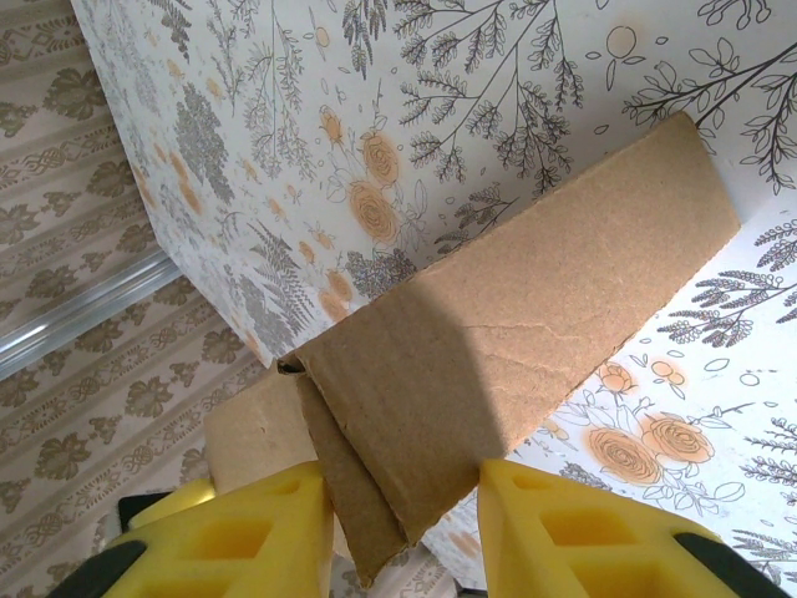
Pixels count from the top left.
I'd like to know the width of the paper box at (427, 385). [centimeters] Answer: 4.1 cm
How far is the paper box at (427, 385) from me, looking through this camera (centimeters)? Answer: 9.3 cm
